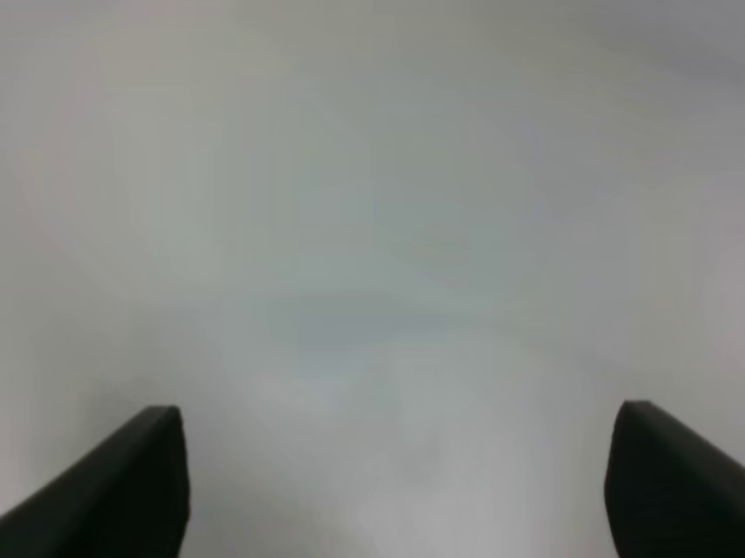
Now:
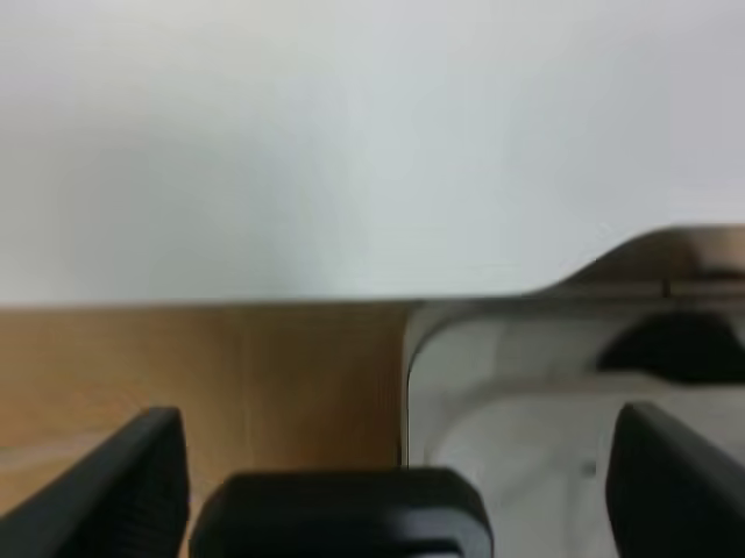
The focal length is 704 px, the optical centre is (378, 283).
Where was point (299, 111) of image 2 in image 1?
out of view
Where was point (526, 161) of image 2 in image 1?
out of view
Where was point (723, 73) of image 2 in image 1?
out of view
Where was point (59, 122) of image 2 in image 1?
out of view
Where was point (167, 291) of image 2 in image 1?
out of view
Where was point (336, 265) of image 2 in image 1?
out of view
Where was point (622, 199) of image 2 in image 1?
out of view
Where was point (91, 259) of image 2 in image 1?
out of view
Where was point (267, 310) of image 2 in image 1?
out of view
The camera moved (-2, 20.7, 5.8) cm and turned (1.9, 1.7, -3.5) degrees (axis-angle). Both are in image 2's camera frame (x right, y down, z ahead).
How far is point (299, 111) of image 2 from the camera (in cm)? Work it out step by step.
Match in image 1: out of view, so can't triangulate
Estimated depth ≈ 21.2 cm
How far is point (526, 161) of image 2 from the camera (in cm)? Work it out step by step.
Match in image 1: out of view, so can't triangulate
Estimated depth ≈ 21.9 cm
